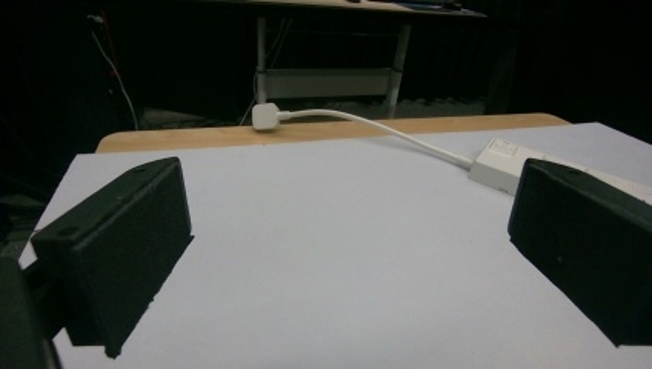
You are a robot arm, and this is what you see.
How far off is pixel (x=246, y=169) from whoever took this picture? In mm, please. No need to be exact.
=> ~369 mm.
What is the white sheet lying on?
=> A wooden table
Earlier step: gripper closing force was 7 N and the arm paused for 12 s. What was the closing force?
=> 7 N
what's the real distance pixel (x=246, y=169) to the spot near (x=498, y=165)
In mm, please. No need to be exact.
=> ~284 mm.
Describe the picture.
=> Two dark gripper jaws reach over a table covered by a white sheet, with a white power strip or similar device and its cable and plug towards the back.
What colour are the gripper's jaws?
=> Dark green or black
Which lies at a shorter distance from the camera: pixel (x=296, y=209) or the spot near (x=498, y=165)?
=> Pixel (x=296, y=209).
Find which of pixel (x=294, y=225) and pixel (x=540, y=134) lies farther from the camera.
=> Pixel (x=540, y=134).
